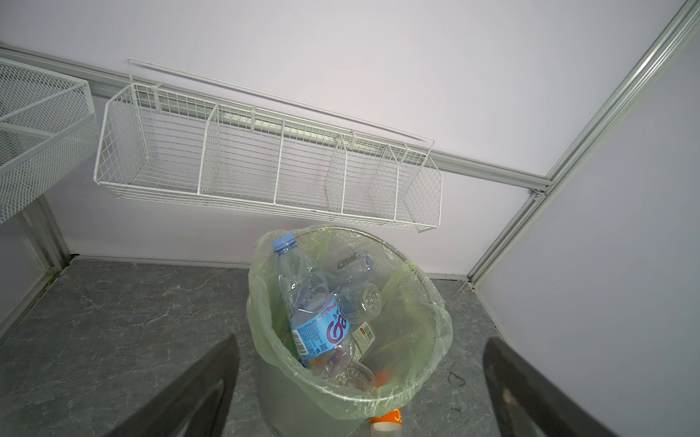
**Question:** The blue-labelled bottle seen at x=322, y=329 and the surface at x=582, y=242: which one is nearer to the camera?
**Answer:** blue-labelled bottle seen at x=322, y=329

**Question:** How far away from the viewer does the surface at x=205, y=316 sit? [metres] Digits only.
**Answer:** 0.540

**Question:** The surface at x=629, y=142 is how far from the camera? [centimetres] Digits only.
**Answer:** 60.2

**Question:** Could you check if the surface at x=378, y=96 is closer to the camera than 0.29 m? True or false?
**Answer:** False.

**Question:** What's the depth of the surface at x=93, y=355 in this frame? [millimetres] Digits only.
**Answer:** 434

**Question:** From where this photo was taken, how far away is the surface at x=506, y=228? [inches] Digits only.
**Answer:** 32.7

